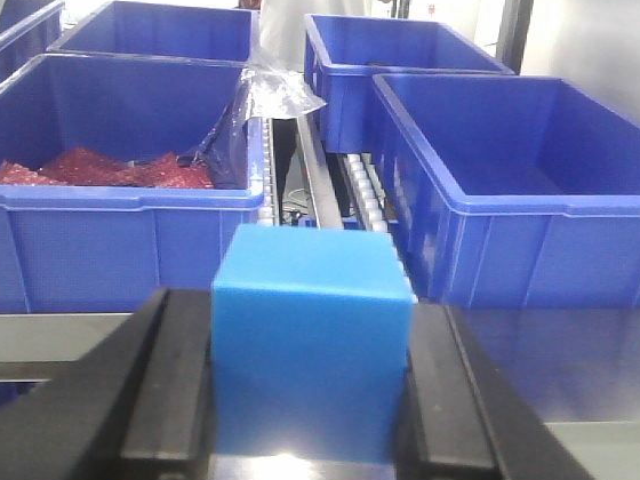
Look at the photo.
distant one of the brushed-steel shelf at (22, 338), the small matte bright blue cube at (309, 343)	The brushed-steel shelf
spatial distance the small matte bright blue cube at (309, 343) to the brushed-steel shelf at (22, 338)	61.0 centimetres
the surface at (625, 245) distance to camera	65.9 centimetres
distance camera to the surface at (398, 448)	10.0 centimetres
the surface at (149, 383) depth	8.8 centimetres
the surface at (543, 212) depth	61.1 centimetres
